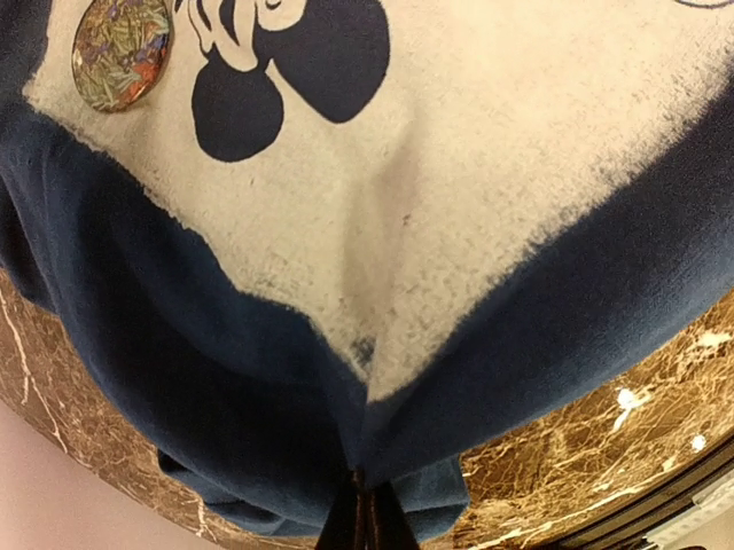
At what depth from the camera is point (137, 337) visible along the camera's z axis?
97mm

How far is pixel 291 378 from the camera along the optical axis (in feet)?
0.366

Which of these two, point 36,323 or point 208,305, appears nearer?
point 208,305

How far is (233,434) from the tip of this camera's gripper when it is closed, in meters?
0.040

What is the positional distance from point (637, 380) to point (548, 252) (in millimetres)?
98

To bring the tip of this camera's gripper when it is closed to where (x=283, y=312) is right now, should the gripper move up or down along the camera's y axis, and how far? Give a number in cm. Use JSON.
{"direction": "up", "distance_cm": 4.4}

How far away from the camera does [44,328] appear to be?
0.613 feet

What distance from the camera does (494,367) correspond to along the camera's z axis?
85mm

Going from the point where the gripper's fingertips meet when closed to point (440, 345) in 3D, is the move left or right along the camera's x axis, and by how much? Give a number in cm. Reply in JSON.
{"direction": "right", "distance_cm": 1.8}

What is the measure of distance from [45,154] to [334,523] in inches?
5.43

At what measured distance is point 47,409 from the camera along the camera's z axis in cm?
25.2

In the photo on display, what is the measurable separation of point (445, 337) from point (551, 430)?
0.336 ft

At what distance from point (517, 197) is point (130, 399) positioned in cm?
11.2

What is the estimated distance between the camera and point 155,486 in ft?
0.885

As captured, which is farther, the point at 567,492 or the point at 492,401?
the point at 567,492

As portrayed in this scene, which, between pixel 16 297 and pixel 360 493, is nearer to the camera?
pixel 360 493

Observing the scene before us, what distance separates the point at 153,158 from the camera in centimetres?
10.1

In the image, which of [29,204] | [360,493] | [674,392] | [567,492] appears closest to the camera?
[360,493]

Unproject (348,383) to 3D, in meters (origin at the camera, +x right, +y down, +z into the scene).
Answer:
(-0.002, 0.029, 0.103)

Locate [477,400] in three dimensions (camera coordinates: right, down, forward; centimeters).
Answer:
(2.8, 2.9, 8.6)

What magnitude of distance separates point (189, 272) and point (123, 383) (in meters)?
0.037

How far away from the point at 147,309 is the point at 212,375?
2.7 centimetres

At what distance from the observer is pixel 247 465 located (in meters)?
0.100

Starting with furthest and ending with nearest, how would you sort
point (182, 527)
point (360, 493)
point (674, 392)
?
point (182, 527), point (674, 392), point (360, 493)

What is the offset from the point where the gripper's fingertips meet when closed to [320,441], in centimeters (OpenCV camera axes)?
(-1.3, -0.6, 1.5)

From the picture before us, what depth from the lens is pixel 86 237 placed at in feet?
0.306

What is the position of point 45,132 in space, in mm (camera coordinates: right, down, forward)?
(-108, -50, 100)
